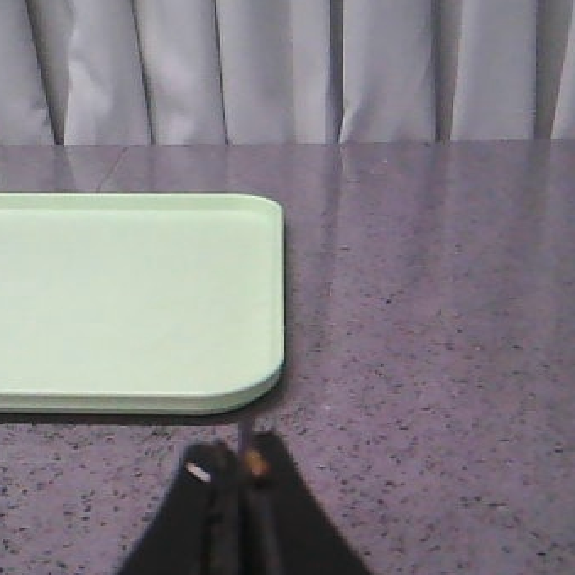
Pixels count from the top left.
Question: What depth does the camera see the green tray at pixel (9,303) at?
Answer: 42 centimetres.

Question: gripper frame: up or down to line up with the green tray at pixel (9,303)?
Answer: Down.

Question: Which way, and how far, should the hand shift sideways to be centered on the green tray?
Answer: 11 centimetres to the left.

